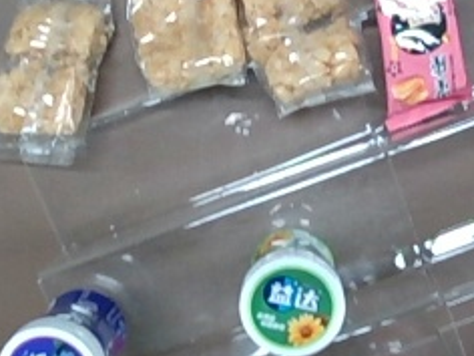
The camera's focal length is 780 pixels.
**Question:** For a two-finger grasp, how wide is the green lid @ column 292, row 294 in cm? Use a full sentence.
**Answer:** The green lid @ column 292, row 294 measures 5.5 cm across.

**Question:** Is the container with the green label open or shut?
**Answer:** It is shut.

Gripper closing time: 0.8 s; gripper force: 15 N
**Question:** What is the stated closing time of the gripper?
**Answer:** 0.8 s

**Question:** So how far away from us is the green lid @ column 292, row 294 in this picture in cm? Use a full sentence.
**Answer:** The green lid @ column 292, row 294 lies at roughly 40.1 cm from the camera.

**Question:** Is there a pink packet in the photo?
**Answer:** Yes, there is a pink packet in the photo.

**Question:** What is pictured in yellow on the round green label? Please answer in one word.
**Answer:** Flower

